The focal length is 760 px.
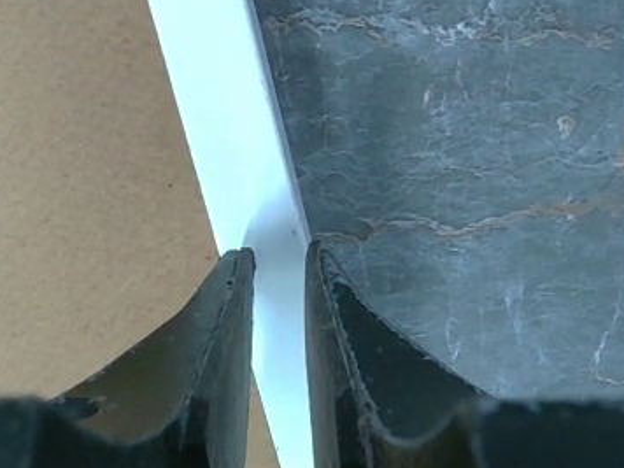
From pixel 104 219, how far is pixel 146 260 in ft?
0.043

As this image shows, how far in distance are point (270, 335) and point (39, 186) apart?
0.062 metres

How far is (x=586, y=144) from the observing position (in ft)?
0.582

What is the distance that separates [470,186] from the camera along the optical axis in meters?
0.180

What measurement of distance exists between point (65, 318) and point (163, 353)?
9.5 centimetres

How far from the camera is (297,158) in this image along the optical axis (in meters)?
0.176

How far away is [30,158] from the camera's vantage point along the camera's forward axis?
6.46 inches

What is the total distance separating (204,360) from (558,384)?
0.447ft

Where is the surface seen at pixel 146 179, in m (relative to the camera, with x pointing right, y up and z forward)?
(-0.037, 0.012, 0.166)

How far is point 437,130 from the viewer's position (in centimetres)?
17.5

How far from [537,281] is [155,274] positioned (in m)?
0.093

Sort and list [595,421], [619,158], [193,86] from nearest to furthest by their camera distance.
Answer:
[595,421]
[193,86]
[619,158]

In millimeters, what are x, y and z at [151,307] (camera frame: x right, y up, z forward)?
(-38, -17, 178)

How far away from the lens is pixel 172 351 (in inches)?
3.68

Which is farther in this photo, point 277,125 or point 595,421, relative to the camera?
point 277,125

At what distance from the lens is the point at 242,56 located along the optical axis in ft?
0.495

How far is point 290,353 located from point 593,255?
0.078 m

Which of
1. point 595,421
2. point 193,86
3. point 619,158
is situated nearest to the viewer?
point 595,421

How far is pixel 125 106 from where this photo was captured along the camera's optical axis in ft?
0.522

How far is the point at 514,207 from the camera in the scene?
18.2 centimetres

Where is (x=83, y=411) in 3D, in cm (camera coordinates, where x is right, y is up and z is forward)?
(-2.2, -1.7, 7.2)

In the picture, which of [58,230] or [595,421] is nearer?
[595,421]
